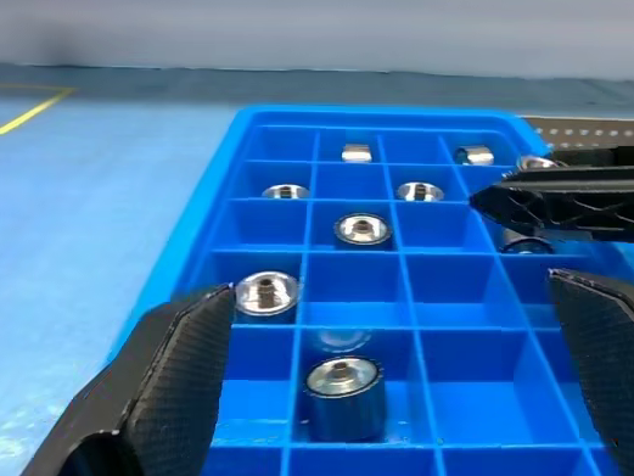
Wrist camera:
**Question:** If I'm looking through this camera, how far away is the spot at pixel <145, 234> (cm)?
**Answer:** 35.3 cm

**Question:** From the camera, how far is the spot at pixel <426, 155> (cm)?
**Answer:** 41.2 cm

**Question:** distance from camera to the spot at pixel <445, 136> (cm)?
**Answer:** 41.4 cm

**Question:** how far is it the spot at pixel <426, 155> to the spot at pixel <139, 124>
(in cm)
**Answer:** 32.3 cm

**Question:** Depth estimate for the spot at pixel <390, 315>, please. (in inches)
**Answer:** 10.6 in

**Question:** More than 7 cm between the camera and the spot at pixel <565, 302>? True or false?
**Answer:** true

